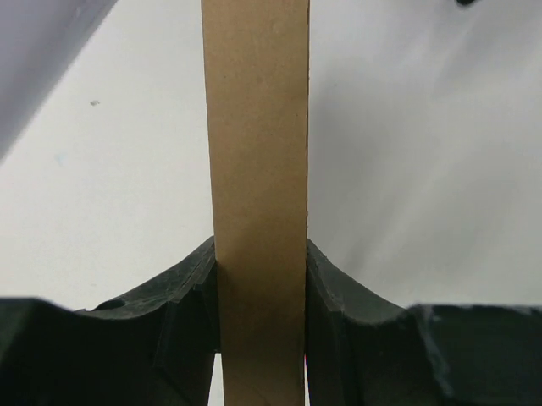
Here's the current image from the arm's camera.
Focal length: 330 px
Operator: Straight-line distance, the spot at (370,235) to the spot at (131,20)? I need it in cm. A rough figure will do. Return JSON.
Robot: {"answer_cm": 40}
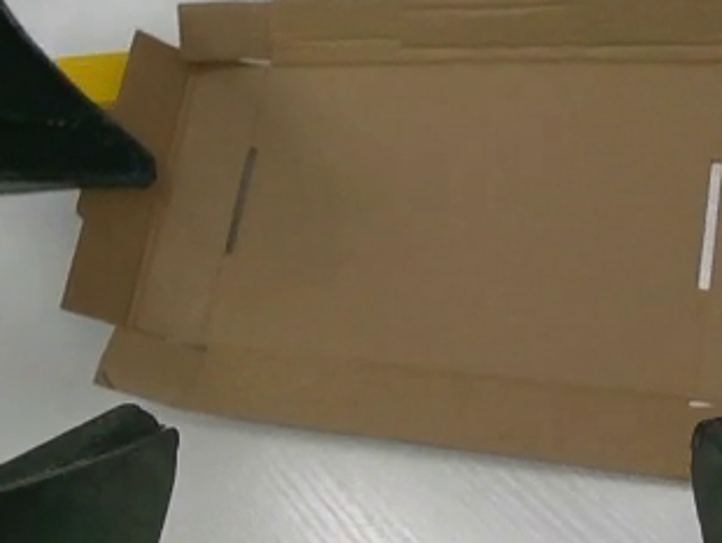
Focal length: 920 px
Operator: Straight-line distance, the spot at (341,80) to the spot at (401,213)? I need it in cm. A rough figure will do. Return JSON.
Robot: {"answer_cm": 7}
